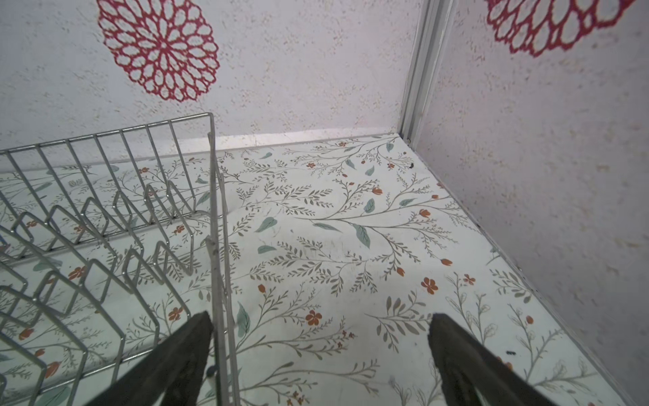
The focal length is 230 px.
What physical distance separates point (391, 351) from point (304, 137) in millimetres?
413

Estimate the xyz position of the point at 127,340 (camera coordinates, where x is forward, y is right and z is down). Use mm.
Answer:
(209, -180, 124)

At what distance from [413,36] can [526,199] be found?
0.331m

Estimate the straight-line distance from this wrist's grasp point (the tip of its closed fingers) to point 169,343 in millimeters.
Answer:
53

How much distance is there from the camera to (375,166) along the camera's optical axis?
0.403 meters

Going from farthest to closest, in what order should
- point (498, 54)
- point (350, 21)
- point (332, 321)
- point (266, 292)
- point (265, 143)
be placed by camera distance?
1. point (265, 143)
2. point (350, 21)
3. point (498, 54)
4. point (266, 292)
5. point (332, 321)

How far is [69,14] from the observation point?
0.334m

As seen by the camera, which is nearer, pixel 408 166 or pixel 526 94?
pixel 526 94

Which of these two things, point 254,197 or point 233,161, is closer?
point 254,197

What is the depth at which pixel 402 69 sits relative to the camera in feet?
1.519

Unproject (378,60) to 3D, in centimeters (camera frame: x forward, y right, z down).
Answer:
(44.4, 11.0, -25.3)

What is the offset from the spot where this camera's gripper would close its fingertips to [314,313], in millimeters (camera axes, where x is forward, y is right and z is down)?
(131, -7, 57)

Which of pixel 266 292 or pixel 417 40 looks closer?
pixel 266 292

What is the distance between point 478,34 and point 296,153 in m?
0.333

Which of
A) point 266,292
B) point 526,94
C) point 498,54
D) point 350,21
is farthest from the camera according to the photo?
point 350,21

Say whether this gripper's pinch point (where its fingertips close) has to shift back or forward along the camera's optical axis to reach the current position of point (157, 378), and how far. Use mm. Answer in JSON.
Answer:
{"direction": "back", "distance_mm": 29}

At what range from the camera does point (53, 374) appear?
0.630 ft

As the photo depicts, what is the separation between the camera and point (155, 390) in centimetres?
6.5

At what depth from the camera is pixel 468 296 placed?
234mm

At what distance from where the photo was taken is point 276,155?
17.15 inches

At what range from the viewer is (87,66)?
375mm

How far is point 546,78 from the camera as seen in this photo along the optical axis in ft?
0.837

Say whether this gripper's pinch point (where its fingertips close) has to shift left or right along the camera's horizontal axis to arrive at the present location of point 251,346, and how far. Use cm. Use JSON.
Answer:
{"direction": "left", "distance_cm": 6.3}

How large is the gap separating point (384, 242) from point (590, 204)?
0.207 metres

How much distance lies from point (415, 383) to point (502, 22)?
0.408 m

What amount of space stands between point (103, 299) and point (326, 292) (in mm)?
234

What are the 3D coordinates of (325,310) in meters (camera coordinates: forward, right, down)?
(0.228, 0.003, 0.105)
